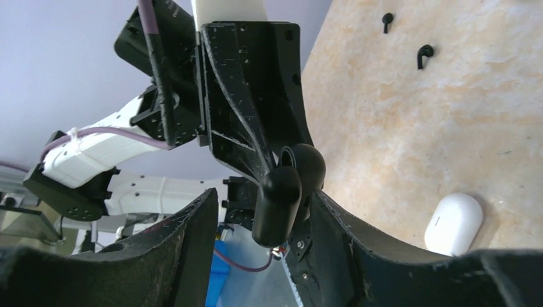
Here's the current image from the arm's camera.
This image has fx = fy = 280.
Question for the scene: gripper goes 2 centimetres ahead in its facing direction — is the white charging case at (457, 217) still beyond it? yes
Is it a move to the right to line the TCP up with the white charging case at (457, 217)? yes
